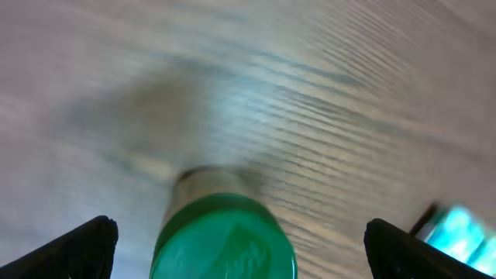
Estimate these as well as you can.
Find the offset of the green-lidded jar from the fingertip point, expressed in the gripper frame.
Answer: 0.9 cm to the left, 0.7 cm down, 0.1 cm forward
